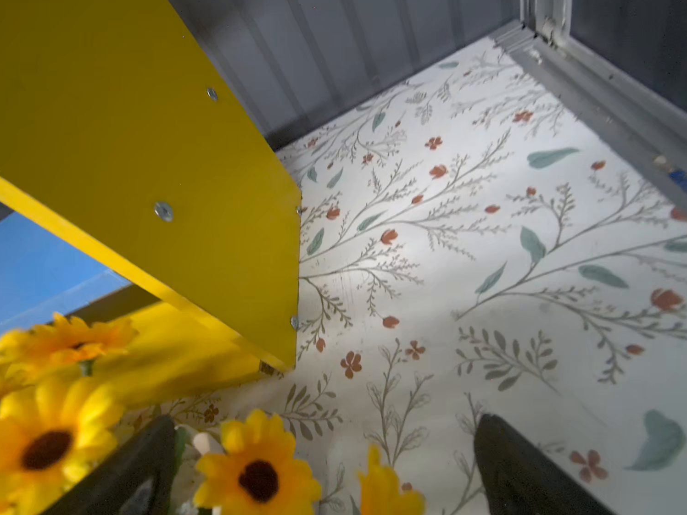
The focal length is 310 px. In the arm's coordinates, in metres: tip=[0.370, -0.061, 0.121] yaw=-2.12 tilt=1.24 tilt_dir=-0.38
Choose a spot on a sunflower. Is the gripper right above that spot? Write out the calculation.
Sunflower: pixel (262, 485)
Where the gripper would land: (415, 487)
Error right in the image ≈ -0.023 m
Error up in the image ≈ -0.012 m
Image right, in the arm's axes = (cos(yaw), sin(yaw)) = (cos(-2.12), sin(-2.12)) = (-0.522, -0.853)
Image up, in the arm's axes = (-sin(yaw), cos(yaw)) = (0.853, -0.522)
Move = error right × image right + error up × image up = -0.023 × (-0.522, -0.853) + (-0.012) × (0.853, -0.522) = (0.002, 0.026) m
New position = tip + move = (0.370, -0.061) + (0.002, 0.026) = (0.372, -0.035) m
Length of the move = √(0.002² + 0.026²) = 0.026 m
Lined up (within 0.02 m)? 0.026 ≥ 0.02, so no
